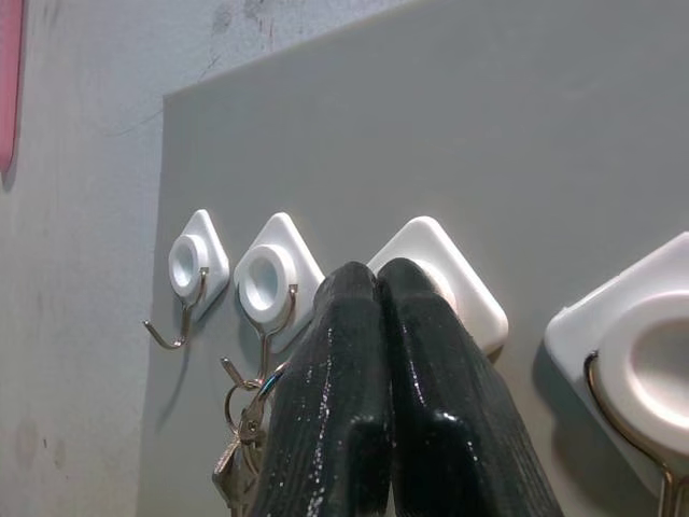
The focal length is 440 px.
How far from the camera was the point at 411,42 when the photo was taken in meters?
0.137

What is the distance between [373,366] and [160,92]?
25.1cm

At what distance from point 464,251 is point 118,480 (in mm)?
285

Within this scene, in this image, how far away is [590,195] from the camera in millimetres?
103

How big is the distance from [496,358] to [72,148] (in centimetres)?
38.7

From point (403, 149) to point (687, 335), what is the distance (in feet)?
0.292

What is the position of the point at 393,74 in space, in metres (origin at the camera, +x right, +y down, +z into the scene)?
(0.016, -0.060, 0.145)

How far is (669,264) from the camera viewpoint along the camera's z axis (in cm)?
8.7

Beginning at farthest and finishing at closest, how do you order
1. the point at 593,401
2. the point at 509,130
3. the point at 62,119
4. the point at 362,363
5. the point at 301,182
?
1. the point at 62,119
2. the point at 301,182
3. the point at 509,130
4. the point at 593,401
5. the point at 362,363

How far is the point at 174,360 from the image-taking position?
0.765 ft

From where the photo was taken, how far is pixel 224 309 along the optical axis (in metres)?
0.202

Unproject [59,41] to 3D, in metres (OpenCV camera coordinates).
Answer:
(-0.262, -0.196, 0.399)

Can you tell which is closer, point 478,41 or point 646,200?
point 646,200

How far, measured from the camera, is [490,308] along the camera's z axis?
111 millimetres

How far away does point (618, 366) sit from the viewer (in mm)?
88

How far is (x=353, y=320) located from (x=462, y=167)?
2.87 inches

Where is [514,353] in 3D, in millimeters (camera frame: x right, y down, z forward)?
(43, 25, 111)

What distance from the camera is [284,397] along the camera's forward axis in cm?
6.2

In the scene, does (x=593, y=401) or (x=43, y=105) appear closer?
(x=593, y=401)

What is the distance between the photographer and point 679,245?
0.086m

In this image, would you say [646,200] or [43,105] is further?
[43,105]

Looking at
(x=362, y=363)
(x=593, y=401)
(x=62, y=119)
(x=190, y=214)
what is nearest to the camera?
(x=362, y=363)

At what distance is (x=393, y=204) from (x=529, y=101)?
0.049 meters
